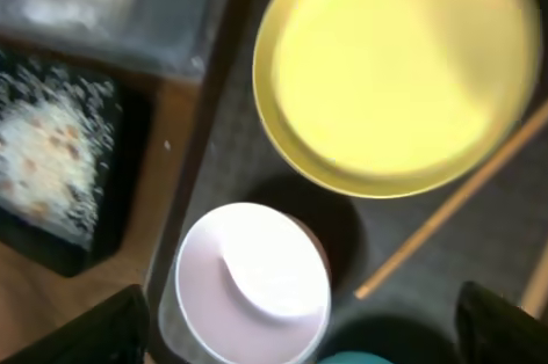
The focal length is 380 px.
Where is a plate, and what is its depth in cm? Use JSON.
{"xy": [393, 77], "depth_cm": 26.6}
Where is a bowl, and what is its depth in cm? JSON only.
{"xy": [252, 285], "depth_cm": 30.8}
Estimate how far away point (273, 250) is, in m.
0.297
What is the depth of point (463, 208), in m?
0.254
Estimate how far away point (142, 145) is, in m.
0.344
